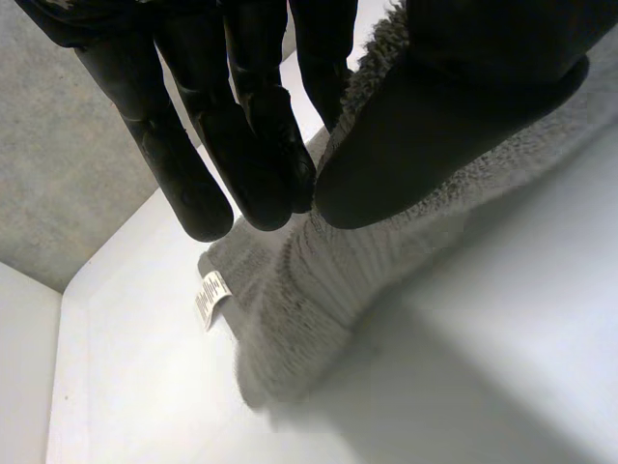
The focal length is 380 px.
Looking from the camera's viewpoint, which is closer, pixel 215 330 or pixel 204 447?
pixel 204 447

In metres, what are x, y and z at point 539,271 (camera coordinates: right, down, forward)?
(0.120, 0.019, 0.198)

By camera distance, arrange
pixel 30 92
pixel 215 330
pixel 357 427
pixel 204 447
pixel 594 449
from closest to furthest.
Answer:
pixel 594 449 < pixel 357 427 < pixel 204 447 < pixel 215 330 < pixel 30 92

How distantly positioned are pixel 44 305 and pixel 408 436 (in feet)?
2.074

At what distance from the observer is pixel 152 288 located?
0.460 m

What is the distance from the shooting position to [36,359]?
0.484 m

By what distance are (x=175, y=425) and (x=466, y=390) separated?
222 millimetres

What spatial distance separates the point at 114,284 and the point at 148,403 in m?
0.269

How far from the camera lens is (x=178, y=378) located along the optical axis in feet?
1.059

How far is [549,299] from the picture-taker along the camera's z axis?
18.7cm

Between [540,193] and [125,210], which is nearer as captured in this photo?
[540,193]

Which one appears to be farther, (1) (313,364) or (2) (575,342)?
(1) (313,364)

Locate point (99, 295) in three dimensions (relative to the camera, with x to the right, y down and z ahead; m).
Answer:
(-0.308, 0.088, 0.553)

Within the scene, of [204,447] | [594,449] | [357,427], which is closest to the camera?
[594,449]

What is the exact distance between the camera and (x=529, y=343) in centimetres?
18.0

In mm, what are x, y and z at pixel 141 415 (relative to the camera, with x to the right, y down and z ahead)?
(-146, 156, 325)

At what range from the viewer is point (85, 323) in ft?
1.715

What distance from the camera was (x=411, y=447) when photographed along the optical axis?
0.597 feet

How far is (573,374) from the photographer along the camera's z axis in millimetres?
163

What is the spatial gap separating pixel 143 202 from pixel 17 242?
0.208 meters

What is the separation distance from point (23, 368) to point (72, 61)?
45.2cm

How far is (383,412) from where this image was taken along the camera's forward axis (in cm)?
20.0

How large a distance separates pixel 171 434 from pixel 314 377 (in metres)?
0.138
